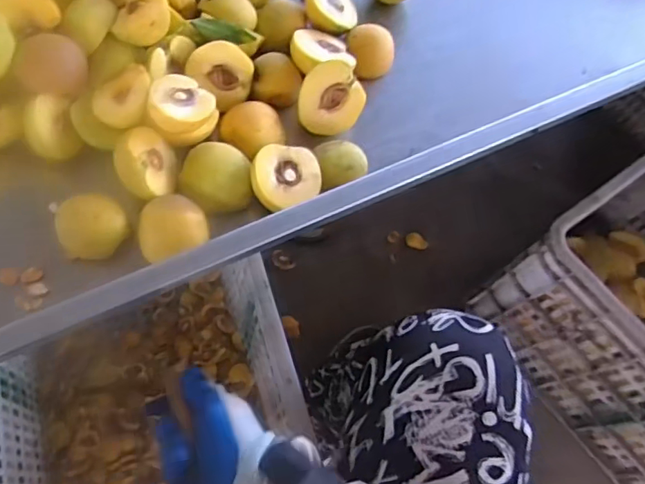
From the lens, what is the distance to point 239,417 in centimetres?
42.8

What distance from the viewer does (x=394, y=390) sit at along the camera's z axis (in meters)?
0.438

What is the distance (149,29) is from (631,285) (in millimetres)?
881

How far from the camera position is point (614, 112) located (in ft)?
3.855

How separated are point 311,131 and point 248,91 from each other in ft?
0.249

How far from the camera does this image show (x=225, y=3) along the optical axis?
1.827ft

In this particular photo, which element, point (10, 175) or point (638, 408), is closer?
point (10, 175)

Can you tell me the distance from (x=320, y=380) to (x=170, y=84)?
0.398 m

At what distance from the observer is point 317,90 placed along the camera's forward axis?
21.05 inches

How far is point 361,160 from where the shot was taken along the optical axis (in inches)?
20.65

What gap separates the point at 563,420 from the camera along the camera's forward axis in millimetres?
920

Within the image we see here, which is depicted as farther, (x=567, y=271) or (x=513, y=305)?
(x=513, y=305)

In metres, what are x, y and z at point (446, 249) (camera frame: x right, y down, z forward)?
(0.216, 0.015, 1.029)

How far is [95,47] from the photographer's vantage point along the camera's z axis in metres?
0.487

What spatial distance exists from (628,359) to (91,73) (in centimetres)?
72.7

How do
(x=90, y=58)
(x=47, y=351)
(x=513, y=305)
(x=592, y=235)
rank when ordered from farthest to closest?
1. (x=592, y=235)
2. (x=513, y=305)
3. (x=47, y=351)
4. (x=90, y=58)

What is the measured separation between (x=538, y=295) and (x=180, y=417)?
564 mm

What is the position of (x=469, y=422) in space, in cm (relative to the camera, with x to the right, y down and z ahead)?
(10.4, 13.3, 41.0)

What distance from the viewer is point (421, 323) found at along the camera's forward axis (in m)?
0.462

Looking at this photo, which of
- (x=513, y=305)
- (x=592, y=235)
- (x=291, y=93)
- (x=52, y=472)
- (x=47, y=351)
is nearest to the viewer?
(x=291, y=93)

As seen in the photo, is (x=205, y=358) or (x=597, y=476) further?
(x=597, y=476)

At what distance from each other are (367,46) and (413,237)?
463 millimetres

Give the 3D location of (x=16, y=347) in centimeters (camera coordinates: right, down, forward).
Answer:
(-23.4, 8.1, 36.5)
